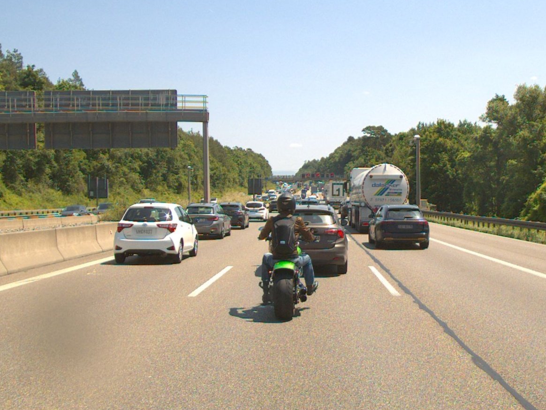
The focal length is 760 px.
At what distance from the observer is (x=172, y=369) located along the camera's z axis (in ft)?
23.6

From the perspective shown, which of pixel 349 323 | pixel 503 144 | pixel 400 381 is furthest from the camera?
pixel 503 144

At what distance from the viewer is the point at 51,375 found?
7.00 metres

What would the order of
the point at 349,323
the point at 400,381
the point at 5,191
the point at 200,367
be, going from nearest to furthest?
the point at 400,381 < the point at 200,367 < the point at 349,323 < the point at 5,191

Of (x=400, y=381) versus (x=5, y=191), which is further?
(x=5, y=191)

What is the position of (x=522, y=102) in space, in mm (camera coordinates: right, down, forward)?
(25124, -9888, 74476)

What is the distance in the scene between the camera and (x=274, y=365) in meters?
7.38

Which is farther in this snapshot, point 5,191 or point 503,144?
point 5,191

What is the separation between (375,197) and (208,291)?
81.1 ft

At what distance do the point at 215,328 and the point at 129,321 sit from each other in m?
1.37

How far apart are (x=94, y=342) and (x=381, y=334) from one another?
3.33 m

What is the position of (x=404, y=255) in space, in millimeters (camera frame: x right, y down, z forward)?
(3923, 1450, 22450)

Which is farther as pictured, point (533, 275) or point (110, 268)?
point (110, 268)

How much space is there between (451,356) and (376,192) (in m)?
29.9

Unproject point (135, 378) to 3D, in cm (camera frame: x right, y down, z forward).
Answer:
(-121, 147, 684)

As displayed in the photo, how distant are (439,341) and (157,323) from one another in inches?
147

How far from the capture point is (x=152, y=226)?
1916 centimetres

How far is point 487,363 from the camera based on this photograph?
735 cm

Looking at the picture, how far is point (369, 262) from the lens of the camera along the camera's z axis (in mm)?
19938

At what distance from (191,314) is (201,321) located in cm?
74

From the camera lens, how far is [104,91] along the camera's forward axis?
56234mm

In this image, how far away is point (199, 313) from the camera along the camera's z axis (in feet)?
35.8

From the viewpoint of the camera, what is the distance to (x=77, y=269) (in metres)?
18.2
